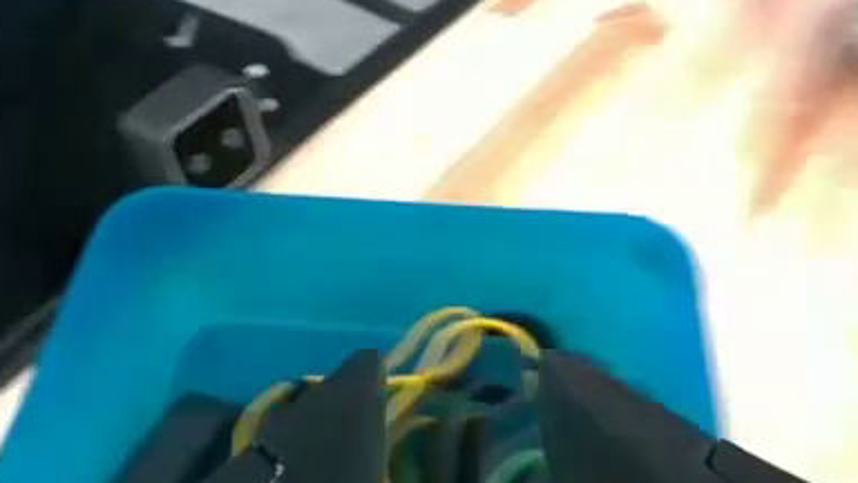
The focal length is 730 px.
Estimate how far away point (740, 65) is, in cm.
37.0
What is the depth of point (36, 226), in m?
0.458
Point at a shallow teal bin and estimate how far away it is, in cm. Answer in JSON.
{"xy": [237, 287], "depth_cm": 27.0}
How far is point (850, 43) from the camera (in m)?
0.378
